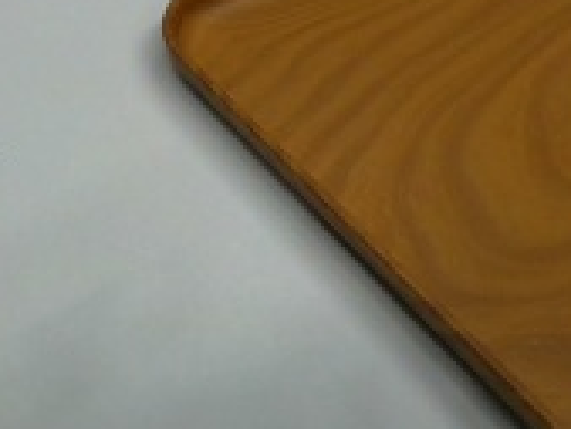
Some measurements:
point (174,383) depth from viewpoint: 18.3 centimeters.
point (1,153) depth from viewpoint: 22.5 centimeters.
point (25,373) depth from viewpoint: 18.2 centimeters.
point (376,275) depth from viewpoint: 20.5 centimeters.
